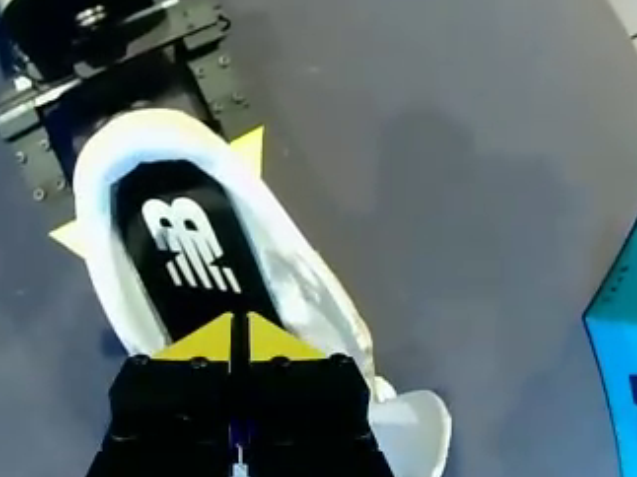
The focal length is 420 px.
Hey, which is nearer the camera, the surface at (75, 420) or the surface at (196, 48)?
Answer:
surface at (196, 48)
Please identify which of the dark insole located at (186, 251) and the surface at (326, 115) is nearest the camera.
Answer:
dark insole located at (186, 251)
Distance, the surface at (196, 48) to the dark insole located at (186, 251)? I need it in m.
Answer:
0.101
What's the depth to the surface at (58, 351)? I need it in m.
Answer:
0.216
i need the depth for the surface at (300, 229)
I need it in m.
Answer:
0.259
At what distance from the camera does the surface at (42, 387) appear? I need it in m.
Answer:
0.212
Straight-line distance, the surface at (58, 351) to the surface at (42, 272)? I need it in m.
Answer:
0.051
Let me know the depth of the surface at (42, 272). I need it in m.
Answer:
0.212
